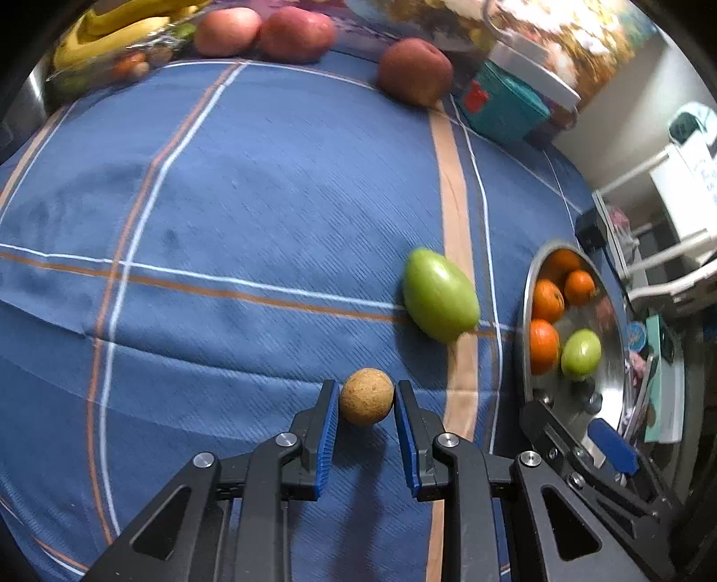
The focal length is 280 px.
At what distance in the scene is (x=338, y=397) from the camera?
0.392ft

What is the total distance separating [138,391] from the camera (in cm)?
9.8

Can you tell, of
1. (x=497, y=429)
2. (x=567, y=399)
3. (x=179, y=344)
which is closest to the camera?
(x=179, y=344)

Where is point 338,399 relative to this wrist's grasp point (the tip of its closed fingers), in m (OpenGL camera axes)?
(-0.010, -0.002, 0.015)

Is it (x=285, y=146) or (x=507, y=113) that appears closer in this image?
(x=285, y=146)

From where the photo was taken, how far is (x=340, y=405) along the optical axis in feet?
0.363

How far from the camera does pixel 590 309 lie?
0.780ft

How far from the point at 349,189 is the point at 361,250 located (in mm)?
44

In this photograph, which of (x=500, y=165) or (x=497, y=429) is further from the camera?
(x=500, y=165)

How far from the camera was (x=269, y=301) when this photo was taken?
0.433 feet

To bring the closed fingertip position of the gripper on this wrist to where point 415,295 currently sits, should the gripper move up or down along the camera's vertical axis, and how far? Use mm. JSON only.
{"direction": "up", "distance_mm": 45}

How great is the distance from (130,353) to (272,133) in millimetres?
163

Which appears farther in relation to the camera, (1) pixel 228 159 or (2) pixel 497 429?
(2) pixel 497 429

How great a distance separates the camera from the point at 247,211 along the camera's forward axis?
0.449ft

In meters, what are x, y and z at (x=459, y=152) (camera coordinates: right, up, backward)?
(0.090, 0.152, -0.213)

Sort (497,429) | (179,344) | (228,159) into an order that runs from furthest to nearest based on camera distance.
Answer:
(497,429) → (228,159) → (179,344)

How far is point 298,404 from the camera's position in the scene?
126mm

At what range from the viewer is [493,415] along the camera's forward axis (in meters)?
0.163

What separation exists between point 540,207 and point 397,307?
241 millimetres

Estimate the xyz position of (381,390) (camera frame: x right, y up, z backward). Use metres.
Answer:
(0.008, -0.030, -0.107)

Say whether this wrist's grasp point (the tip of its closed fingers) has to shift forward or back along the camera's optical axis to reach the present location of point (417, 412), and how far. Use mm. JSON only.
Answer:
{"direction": "back", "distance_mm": 39}

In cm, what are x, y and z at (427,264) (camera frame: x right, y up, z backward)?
(3.4, 2.6, -13.8)

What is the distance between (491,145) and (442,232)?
181 mm

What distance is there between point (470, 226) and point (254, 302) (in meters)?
0.160

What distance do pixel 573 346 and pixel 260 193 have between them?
0.266 metres

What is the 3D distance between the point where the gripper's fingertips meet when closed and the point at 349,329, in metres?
0.031

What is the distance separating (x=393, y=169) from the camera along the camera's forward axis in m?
0.177
